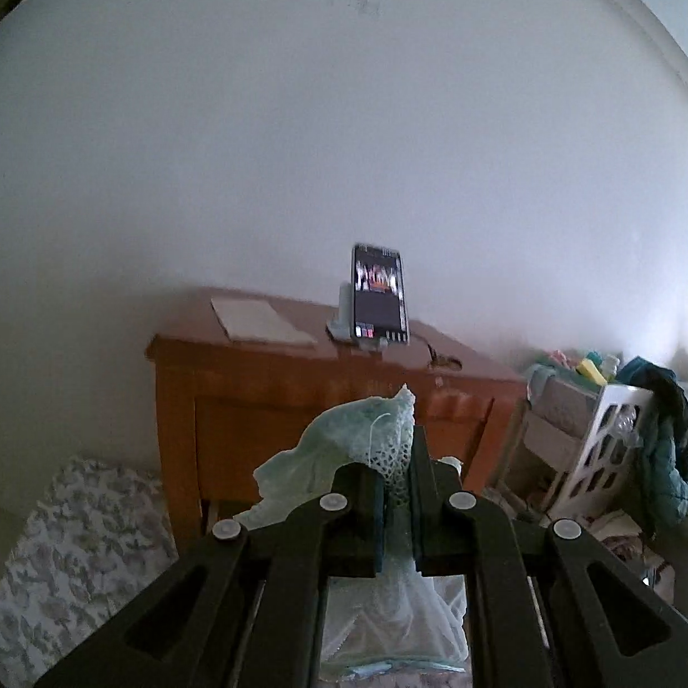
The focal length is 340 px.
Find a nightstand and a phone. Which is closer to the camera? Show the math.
Nightstand: at (304, 377), depth ≈ 36.1 cm
Phone: at (380, 302), depth ≈ 44.6 cm
Compare the depths: 36.1 < 44.6
Closer to the camera: nightstand
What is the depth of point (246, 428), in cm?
36.1
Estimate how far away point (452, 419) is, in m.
0.45
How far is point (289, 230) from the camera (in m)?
0.66
